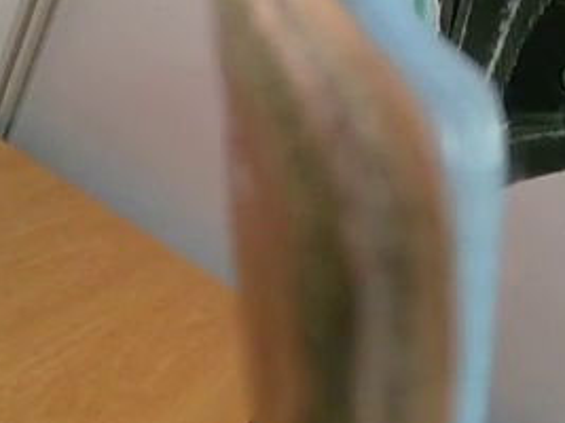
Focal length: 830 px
Does the point at <89, 305> lie farther from the camera than the point at <540, 115>? Return a boolean.

True

Can you tell if the point at <96, 360> is more than 0.96 metres away from the camera? Return a boolean.

False

The point at <544, 161> from the point at <100, 322>, distance? I need it in meters. A rough figure will do. Digits only.

0.61

Depth estimate for the point at <508, 318>, please. I need it in meters. A rough figure will do. Digits only.

0.82

Let me know the depth of the point at <100, 322>. I need it in meters. A rough figure will do. Digits only.

0.73

